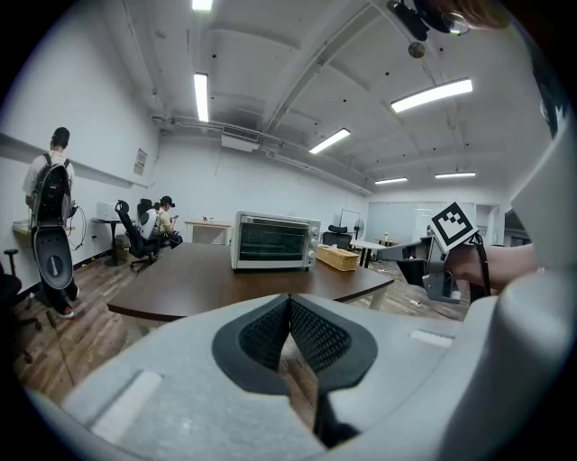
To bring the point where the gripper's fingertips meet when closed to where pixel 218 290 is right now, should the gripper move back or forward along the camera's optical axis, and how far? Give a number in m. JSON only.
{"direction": "forward", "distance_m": 0.290}

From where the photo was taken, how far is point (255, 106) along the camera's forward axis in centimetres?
242.2

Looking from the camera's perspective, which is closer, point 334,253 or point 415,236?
point 334,253

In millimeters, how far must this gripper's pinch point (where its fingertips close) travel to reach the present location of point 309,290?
433

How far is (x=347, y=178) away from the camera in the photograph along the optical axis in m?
5.052

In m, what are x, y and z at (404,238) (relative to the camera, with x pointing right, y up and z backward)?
(4.476, -0.352, -4.309)

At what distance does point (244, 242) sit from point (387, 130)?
4.383 metres

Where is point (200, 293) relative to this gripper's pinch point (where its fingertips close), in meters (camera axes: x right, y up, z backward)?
(-0.278, -0.148, -0.245)

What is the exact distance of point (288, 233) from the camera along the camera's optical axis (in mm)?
652

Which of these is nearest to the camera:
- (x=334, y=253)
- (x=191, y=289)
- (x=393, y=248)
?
(x=393, y=248)

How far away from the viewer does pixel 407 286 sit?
2166 mm

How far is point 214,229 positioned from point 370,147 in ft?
17.632

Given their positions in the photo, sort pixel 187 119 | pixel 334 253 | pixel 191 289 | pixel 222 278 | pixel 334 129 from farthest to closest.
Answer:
1. pixel 334 129
2. pixel 187 119
3. pixel 334 253
4. pixel 222 278
5. pixel 191 289

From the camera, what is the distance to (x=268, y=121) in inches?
113.52

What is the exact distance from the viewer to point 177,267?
0.477 metres

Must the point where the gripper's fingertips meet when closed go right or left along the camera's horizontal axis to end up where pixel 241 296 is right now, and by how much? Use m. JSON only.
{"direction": "left", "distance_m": 0.156}

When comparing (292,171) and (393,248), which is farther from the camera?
(292,171)

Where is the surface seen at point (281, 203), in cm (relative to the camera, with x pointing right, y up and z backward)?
(-20.4, 83.8, -431.3)

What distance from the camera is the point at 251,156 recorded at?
3.780m

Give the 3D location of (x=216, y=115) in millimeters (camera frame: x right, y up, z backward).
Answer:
(-1812, 2895, -2630)

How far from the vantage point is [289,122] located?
314.9 centimetres

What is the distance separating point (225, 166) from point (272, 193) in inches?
63.40

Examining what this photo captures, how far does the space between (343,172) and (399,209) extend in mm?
2841

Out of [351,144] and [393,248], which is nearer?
[393,248]

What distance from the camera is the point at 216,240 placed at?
3.612m

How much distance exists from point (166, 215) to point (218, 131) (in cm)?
302.9

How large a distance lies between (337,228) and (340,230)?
0.233 ft
